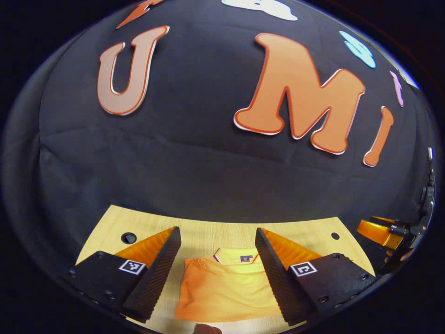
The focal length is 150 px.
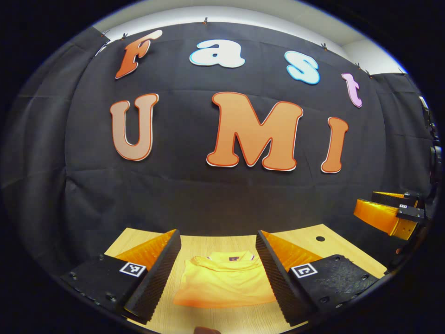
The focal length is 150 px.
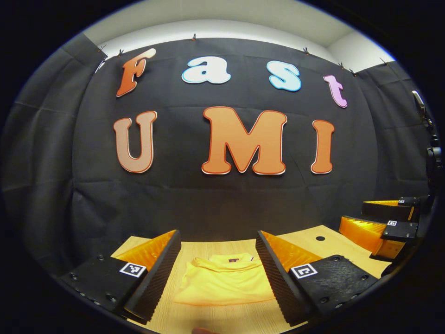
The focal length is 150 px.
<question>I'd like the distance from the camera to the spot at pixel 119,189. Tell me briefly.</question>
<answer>The depth is 584 mm.</answer>
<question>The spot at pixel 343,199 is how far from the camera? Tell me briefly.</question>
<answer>Somewhere near 687 mm.</answer>
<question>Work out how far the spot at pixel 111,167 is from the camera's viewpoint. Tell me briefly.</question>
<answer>Somewhere near 570 mm.</answer>
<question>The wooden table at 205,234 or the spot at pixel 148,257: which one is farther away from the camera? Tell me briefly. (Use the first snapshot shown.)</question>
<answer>That's the wooden table at 205,234.</answer>
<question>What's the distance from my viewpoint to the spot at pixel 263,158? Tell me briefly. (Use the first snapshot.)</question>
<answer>Looks like 387 mm.</answer>
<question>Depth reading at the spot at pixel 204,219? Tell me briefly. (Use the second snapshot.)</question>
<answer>Depth: 628 mm.</answer>
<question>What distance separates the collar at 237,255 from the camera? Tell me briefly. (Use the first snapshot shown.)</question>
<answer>About 389 mm.</answer>
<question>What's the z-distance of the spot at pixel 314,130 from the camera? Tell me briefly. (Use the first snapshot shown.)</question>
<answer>It's about 329 mm away.</answer>
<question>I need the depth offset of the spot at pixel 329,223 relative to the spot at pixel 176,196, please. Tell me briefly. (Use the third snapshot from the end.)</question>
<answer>Just about 121 mm.</answer>
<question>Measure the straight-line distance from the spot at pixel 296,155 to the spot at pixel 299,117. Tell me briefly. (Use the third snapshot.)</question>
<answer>Close to 216 mm.</answer>
